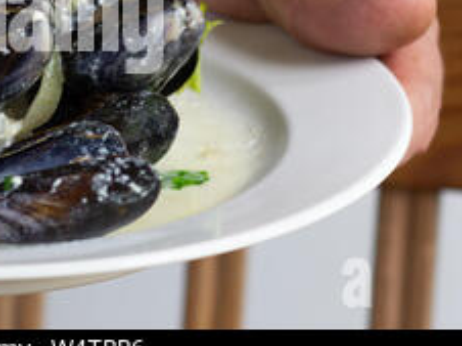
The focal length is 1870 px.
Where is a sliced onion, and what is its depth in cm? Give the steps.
Pixel: (45, 97)
Opposite edges: (25, 134), (60, 54)
Apparent size = sqrt((60 - 25)^2 + (134 - 54)^2) = 87 px
Physical size: about 2.1 cm
Distance from the camera = focal length * physical size / apparent size = 1870 * 2.1 / 87 = 45.1 cm
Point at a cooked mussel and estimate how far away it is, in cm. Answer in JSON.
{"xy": [52, 189], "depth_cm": 42.4}
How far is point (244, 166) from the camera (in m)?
0.461
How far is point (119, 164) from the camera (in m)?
0.430
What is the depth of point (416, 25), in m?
0.506
